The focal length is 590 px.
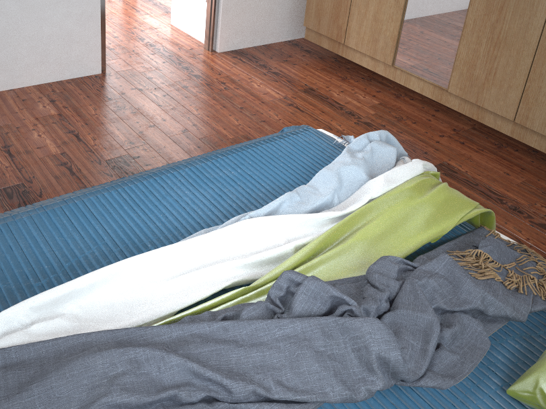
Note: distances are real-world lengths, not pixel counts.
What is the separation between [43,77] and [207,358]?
8.74ft

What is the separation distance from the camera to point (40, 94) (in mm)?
3419

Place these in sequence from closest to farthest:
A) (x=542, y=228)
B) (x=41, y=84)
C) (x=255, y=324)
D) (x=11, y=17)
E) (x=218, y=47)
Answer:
(x=255, y=324), (x=542, y=228), (x=11, y=17), (x=41, y=84), (x=218, y=47)

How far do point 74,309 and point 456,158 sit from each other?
2.36 metres

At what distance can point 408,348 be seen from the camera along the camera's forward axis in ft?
5.19

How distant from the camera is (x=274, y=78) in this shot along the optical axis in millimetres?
3993

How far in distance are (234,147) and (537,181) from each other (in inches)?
67.1

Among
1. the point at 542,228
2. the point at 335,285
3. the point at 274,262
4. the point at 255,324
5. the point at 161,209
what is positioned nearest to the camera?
the point at 255,324

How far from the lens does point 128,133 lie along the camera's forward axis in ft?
10.4

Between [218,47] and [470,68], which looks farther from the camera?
[218,47]

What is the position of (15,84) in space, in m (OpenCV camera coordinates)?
(-1.56, -0.72, 3.43)

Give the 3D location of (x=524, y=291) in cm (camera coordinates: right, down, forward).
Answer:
(77, 26, 193)

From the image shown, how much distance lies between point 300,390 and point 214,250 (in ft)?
2.00

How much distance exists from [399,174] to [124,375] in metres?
1.35

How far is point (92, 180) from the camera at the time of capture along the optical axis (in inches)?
109

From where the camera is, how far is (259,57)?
430 cm

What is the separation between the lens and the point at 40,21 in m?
3.31

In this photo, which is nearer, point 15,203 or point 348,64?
point 15,203

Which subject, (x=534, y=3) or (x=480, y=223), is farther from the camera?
(x=534, y=3)

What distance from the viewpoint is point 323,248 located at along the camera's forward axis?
6.51 feet

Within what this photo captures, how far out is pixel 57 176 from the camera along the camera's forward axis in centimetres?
275

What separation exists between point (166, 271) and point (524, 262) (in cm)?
117

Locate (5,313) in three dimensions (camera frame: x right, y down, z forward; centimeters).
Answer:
(-67, 27, 153)
